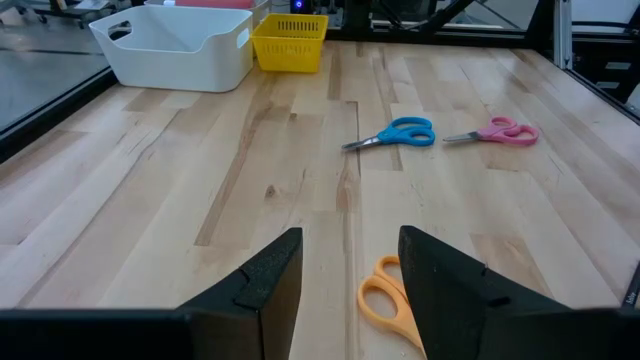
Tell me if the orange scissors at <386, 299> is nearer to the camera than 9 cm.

no

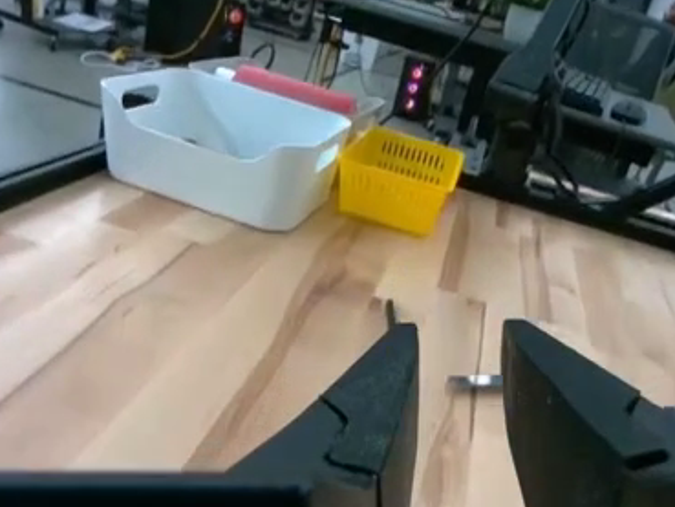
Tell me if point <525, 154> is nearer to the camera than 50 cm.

no

